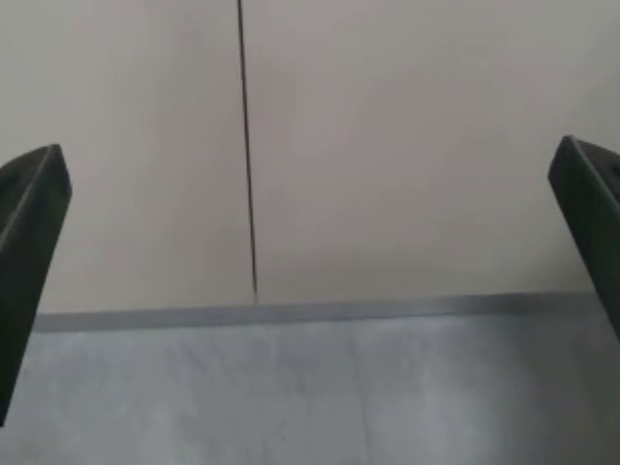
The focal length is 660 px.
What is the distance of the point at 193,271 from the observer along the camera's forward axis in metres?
0.696

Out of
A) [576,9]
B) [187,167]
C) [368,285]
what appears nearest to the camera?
[576,9]

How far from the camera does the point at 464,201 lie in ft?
2.171

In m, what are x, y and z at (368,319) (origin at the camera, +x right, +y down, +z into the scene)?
(0.073, 0.112, 0.861)

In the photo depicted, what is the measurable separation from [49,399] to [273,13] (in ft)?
1.798

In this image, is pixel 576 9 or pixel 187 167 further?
pixel 187 167

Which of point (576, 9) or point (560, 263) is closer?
point (576, 9)

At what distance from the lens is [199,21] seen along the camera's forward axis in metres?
0.480

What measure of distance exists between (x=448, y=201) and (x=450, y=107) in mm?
119

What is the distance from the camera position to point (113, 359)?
0.809 m

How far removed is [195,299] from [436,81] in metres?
0.360

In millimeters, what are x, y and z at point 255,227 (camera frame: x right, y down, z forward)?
(-56, -6, 657)

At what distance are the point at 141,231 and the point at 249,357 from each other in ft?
0.831

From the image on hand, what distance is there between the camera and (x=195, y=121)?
1.810 feet

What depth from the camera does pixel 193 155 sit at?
22.77 inches

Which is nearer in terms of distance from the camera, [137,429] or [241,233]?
[241,233]

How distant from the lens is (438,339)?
852mm

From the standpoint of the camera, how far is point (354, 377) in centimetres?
81.3

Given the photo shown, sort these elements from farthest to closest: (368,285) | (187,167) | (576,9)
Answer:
1. (368,285)
2. (187,167)
3. (576,9)

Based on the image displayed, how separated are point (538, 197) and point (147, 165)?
0.385m

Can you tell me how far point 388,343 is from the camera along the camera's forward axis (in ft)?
2.765

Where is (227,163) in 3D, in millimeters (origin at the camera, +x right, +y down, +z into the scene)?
(-76, -63, 591)

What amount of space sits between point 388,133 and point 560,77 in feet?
0.496
